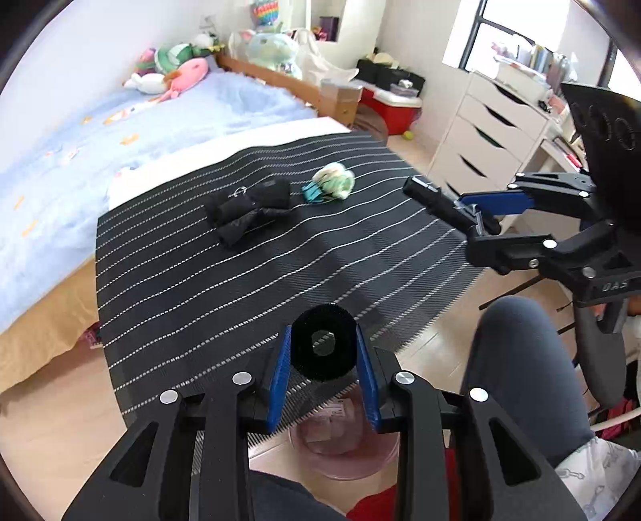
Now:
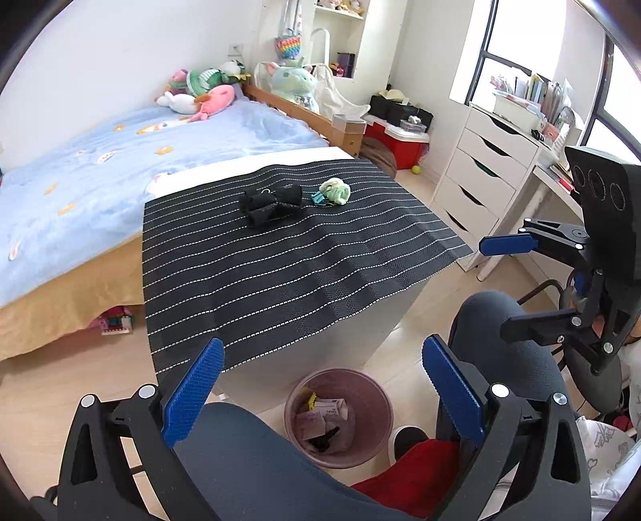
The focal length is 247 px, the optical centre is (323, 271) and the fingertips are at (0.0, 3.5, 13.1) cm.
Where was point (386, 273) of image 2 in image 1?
[410, 299]
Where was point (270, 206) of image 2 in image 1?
[247, 216]
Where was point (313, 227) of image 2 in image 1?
[308, 238]
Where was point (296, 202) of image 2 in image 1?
[282, 205]
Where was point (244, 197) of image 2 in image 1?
[212, 208]
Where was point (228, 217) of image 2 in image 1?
[194, 230]
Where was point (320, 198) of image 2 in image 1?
[315, 193]
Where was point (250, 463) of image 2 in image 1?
out of view
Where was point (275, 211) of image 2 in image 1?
[254, 221]
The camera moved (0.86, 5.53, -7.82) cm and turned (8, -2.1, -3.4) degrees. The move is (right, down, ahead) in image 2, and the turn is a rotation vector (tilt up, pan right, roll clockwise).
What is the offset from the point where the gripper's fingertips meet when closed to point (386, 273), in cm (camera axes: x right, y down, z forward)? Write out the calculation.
In image 1: (410, 299)
Lens distortion: small
Without the rotation = (410, 299) rotated by (-8, 2.1, 3.4) degrees = (420, 341)
Parallax in y = 341 − 273 = 68 px
Pixels from centre = 341 − 271 = 70 px
Depth = (focal length × move down − pixels from centre × move ahead) / parallax = (247 × 5.53 − 70 × (-7.82)) / 68 = (1365.91 − (-547.4)) / 68 = 1913.31 / 68 = 28.1 cm
Right of the camera ≈ 7.4 cm
Down from the camera ≈ 0.2 cm
From the fingertips = (right, down, depth) − fingertips = (7.4, 0.2, 28.1) − (0.0, 3.5, 13.1) = (7.4, -3.3, 15.0) cm
Between the fingers? no
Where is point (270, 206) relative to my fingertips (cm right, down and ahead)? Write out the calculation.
In image 1: (247, 216)
Lens distortion: small
Without the rotation = (247, 216) rotated by (-8, 2.1, 3.4) degrees = (261, 248)
Parallax in y = 248 − 206 = 42 px
Pixels from centre = 248 − 271 = -23 px
Depth = (focal length × move down − pixels from centre × move ahead) / parallax = (247 × 5.53 − (-23) × (-7.82)) / 42 = (1365.91 − 179.86) / 42 = 1186.05 / 42 = 28.2 cm
Right of the camera ≈ -6.3 cm
Down from the camera ≈ -7.8 cm
From the fingertips = (right, down, depth) − fingertips = (-6.3, -7.8, 28.2) − (0.0, 3.5, 13.1) = (-6.3, -11.3, 15.1) cm
Between the fingers? no
